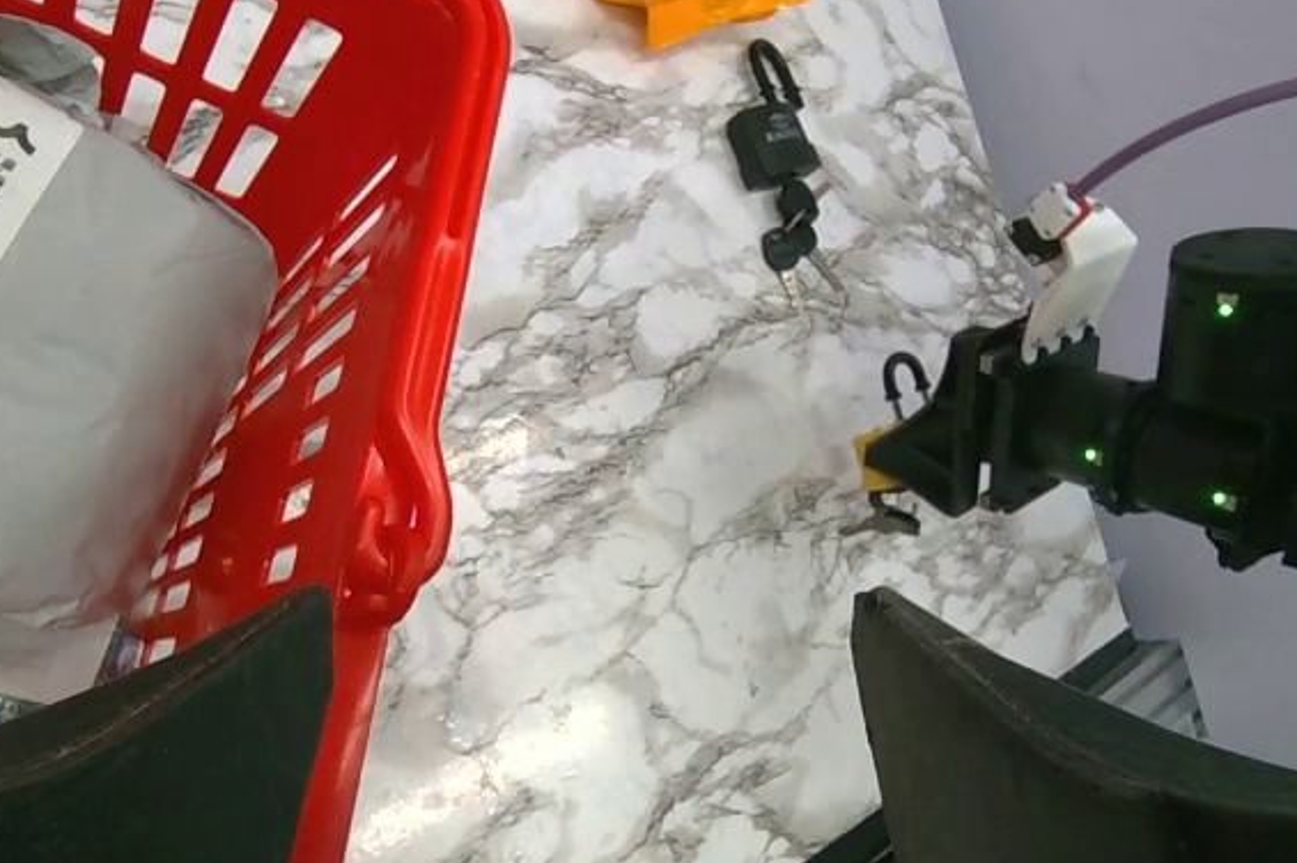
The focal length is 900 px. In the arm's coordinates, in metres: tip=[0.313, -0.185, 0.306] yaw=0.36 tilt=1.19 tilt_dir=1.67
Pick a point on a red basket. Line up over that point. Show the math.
Red basket: pixel (322, 485)
Spot straight below the gripper: (249, 672)
Error right in the image ≈ -0.027 m, after correcting for the viewing angle (in raw pixels, the point is right of the landing spot)
Error up in the image ≈ 0.033 m
Image right, in the arm's axes = (cos(yaw), sin(yaw)) = (cos(0.36), sin(0.36)) = (0.936, 0.352)
Image up, in the arm's axes = (-sin(yaw), cos(yaw)) = (-0.352, 0.936)
Move = error right × image right + error up × image up = -0.027 × (0.936, 0.352) + 0.033 × (-0.352, 0.936) = (-0.037, 0.021) m
Goal = tip + move = (0.313, -0.185) + (-0.037, 0.021) = (0.276, -0.164) m
Length of the move = √((-0.037)² + 0.021²) = 0.043 m
Lined up before moving (within 0.02 m)? 0.043 ≥ 0.02, so no
